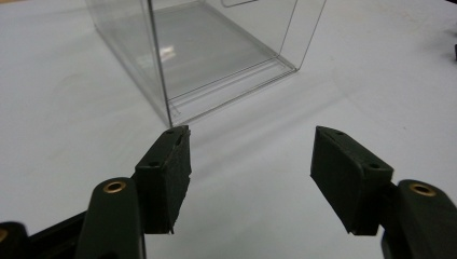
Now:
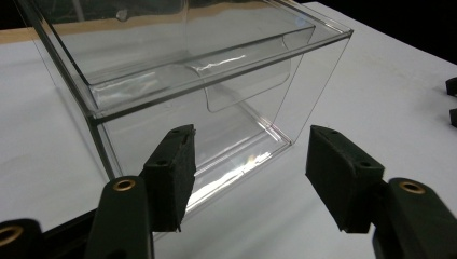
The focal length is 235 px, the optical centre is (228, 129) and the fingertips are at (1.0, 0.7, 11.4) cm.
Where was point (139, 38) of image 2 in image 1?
out of view
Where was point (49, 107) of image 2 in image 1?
[91, 42]
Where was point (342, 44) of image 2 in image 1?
out of view
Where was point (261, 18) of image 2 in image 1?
out of view
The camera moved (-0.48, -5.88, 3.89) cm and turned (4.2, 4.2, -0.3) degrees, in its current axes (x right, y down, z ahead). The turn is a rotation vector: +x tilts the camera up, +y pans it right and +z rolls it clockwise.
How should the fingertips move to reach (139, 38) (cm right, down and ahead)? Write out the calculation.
Match in image 1: out of view, so can't triangulate
Depth ≈ 26.5 cm
Right of the camera ≈ -10.1 cm
Down from the camera ≈ -10.4 cm
Offset = (right, down, depth) - fingertips = (-10.1, -10.4, 26.5) - (1.0, 0.7, 11.4) = (-11.1, -11.1, 15.1) cm
Would the fingertips close on that exact spot? no
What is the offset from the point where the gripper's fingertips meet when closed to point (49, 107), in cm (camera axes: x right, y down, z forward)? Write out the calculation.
Match in image 1: (91, 42)
Lens distortion: small
With the camera's turn undone = (91, 42) rotated by (-4.2, -4.2, 0.3) degrees = (71, 57)
Disparity in y = 57 - 107 = -50 px
Pixels from centre = 57 - 129 = -72 px
Depth = (focal length × move down - pixels from centre × move ahead) / disparity = (235 × (-5.88) - (-72) × 3.89) / (-50) = (-1381.8 - (-280.08)) / (-50) = -1101.72 / (-50) = 22.0 cm
Right of the camera ≈ -17.0 cm
Down from the camera ≈ -2.1 cm
Offset = (right, down, depth) - fingertips = (-17.0, -2.1, 22.0) - (1.0, 0.7, 11.4) = (-18.0, -2.8, 10.6) cm
Would the fingertips close on that exact spot? no
